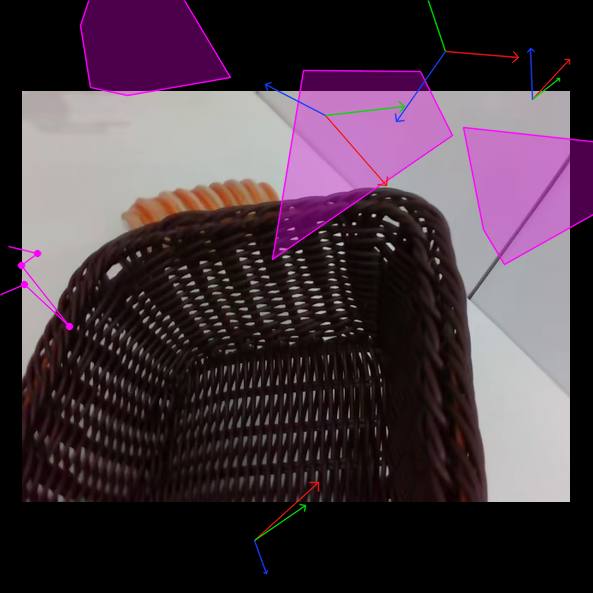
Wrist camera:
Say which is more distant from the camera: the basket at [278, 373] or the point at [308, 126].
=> the point at [308, 126]
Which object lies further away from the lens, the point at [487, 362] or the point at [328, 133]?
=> the point at [328, 133]
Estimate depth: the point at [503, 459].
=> 0.417 metres
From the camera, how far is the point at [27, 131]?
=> 0.544 metres
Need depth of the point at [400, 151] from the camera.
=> 0.525 metres
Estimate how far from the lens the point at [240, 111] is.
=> 0.675 metres
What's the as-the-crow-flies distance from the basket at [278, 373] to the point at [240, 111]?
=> 0.413 metres
